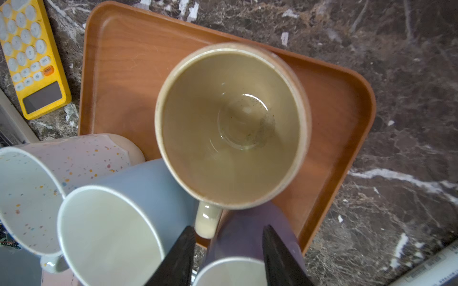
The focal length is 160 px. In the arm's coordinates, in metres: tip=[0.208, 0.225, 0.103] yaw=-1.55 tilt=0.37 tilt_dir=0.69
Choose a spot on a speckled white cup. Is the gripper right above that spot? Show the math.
Speckled white cup: pixel (45, 169)
Spot straight below the gripper: (245, 174)
Error right in the picture ≈ -0.131 m
Error up in the picture ≈ 0.029 m
Picture right, in the arm's axes = (cos(yaw), sin(yaw)) = (cos(-1.55), sin(-1.55)) = (0.021, -1.000)
Picture up, in the arm's axes = (-sin(yaw), cos(yaw)) = (1.000, 0.021)
Move = error right × picture right + error up × picture up = -0.131 × (0.021, -1.000) + 0.029 × (1.000, 0.021) = (0.026, 0.132) m
New position = tip + move = (0.208, 0.225) + (0.026, 0.132) = (0.234, 0.357) m
Length of the move = √(0.026² + 0.132²) = 0.135 m
Lined up (within 0.02 m)? 0.135 ≥ 0.02, so no
